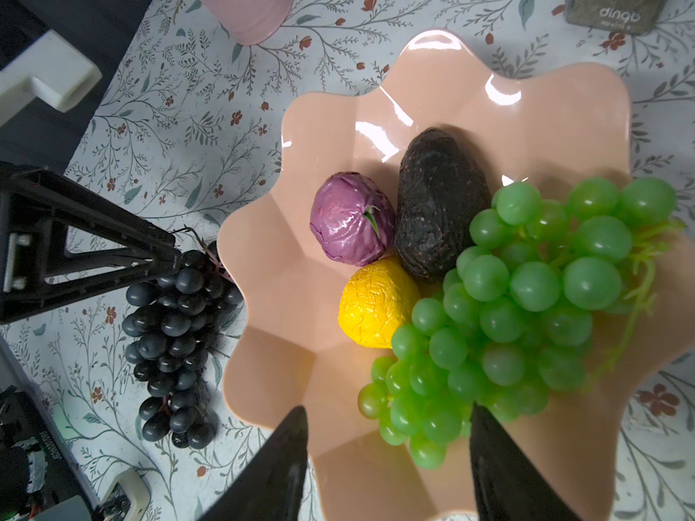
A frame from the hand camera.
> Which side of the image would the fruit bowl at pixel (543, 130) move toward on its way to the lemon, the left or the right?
left
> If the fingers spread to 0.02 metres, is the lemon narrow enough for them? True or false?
false
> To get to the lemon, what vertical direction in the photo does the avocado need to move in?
down
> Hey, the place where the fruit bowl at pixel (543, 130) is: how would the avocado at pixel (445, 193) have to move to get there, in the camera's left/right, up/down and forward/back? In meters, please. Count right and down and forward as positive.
(0.058, -0.036, 0.008)
